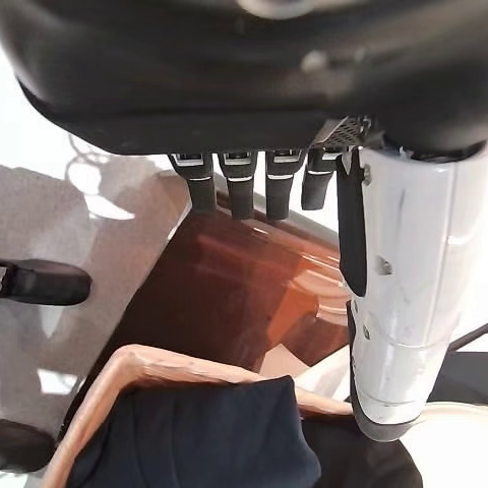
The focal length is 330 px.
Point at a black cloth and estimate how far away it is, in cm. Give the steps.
Pixel: (202, 436)
Endpoints: (97, 432), (301, 432)
Apparent span = 301 − 97 = 204 px
Real span ≈ 12.6 cm
Depth = focal length × real span ÷ apparent span = 330 × 12.6 ÷ 204 = 20.4 cm
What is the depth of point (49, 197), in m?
0.468
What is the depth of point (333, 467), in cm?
20.3
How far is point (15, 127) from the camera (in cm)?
44.5
